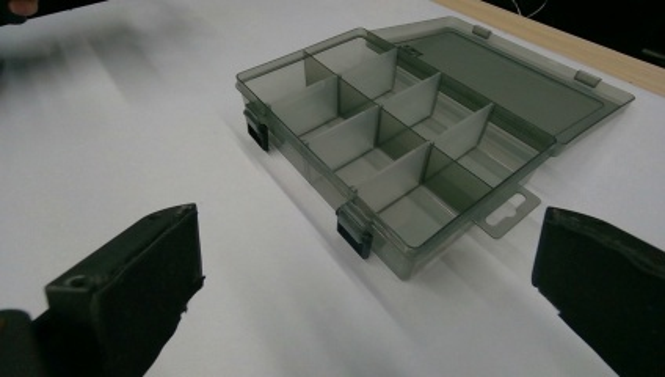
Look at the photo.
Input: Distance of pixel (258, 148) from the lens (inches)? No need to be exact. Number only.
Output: 11
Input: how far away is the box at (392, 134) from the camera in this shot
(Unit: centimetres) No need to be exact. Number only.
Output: 24
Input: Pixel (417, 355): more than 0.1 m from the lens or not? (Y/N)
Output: Y
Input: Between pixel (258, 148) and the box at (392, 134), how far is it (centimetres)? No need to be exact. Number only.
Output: 11
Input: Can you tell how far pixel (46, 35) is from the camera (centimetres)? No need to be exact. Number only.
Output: 42
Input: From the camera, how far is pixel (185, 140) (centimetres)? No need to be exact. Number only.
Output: 28
